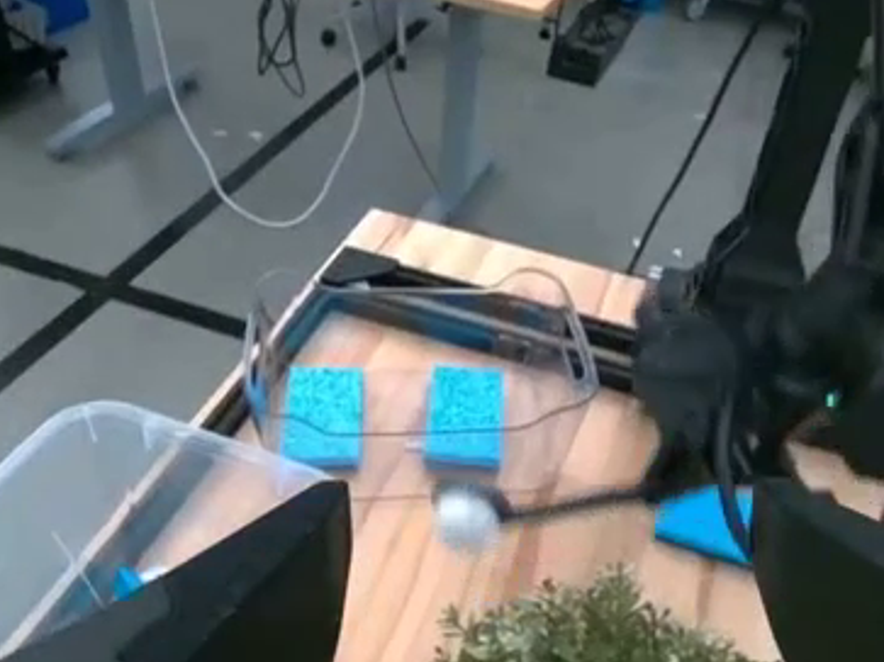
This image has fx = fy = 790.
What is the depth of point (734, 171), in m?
2.888
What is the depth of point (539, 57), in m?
3.468
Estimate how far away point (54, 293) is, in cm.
200.9
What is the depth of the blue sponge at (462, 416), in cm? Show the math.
Actual span ≈ 6.1 cm
Edges: (428, 414), (501, 419)
Span in the image = sqrt((501 - 428)^2 + (419 - 414)^2) = 73 px
Distance from the camera = focal length * actual span / span in the image = 790 * 6.1 / 73 = 66.0 cm
